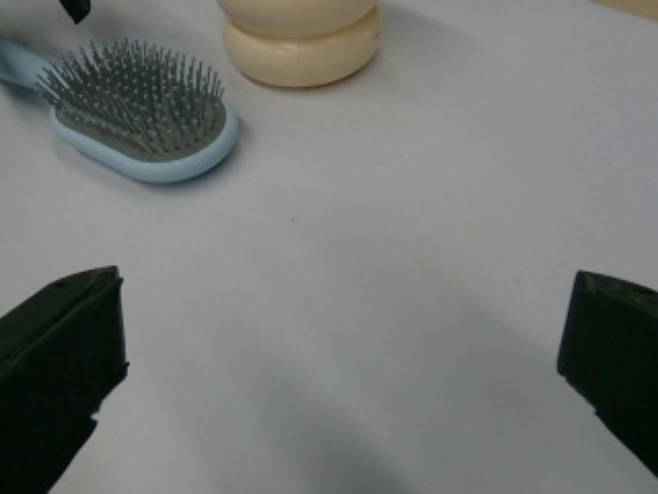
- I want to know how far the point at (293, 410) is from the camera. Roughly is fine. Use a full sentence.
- The distance from the camera to the point at (293, 410) is 0.16 metres.
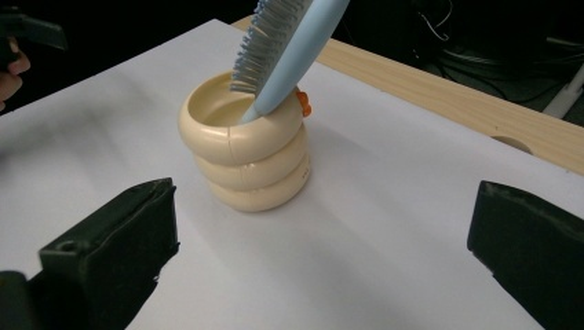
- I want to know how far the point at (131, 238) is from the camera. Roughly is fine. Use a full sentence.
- The distance from the camera to the point at (131, 238) is 0.07 metres.
